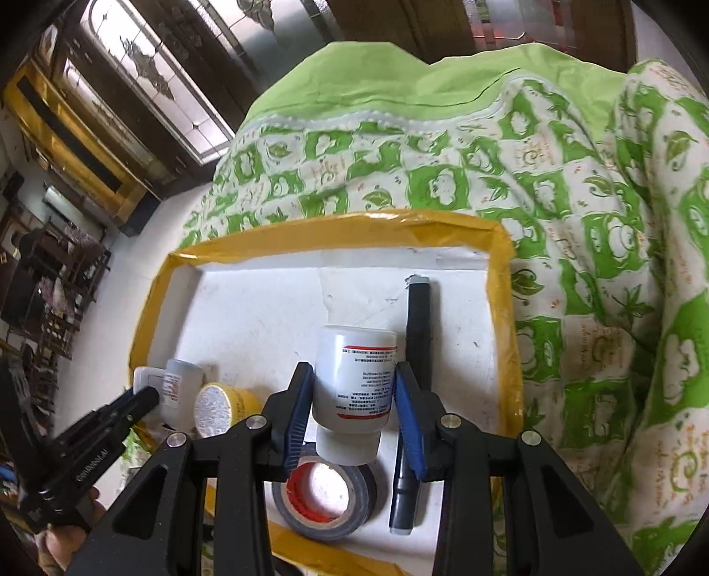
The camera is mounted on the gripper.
Is the green cloth at (505,137) to the right of the black tape roll or to the left of it, in the image? Format: JSON
Answer: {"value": "right"}
With the green cloth at (505,137) as reference, answer right or left: where is the white bottle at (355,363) in the image? Format: JSON
Answer: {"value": "left"}
Does the white bottle have a width smaller than 0.5 inches? Format: JSON
Answer: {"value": false}
does moving the green cloth at (505,137) to the white bottle mean bringing it closer to the camera or farther from the camera? Format: JSON
Answer: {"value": "closer"}
With the white bottle as the fixed target, is the green cloth at (505,137) moved down or up in the image? Format: JSON
Answer: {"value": "down"}
In this photo, which way must the white bottle travel vertically to reach the black tape roll: up or down? Format: JSON
Answer: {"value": "down"}
